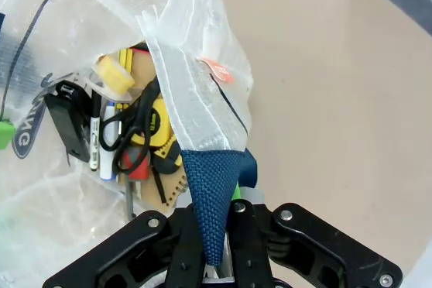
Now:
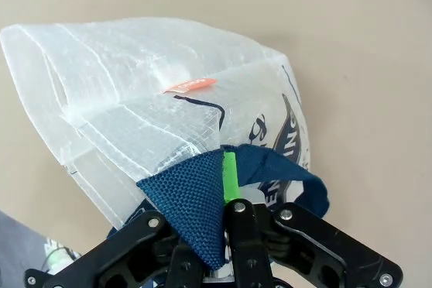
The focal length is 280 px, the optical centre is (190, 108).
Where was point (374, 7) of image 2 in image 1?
[333, 31]
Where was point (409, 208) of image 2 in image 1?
hidden
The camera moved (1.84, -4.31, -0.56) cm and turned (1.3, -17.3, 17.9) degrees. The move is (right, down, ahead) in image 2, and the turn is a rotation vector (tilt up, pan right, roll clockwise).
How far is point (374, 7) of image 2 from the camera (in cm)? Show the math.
Match in image 1: (333, 31)
Lens distortion: too large to triangulate
Depth by eye ~ 28.7 cm
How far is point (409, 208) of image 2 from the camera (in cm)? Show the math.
Match in image 1: hidden, so can't triangulate
Depth by eye ~ 30.0 cm
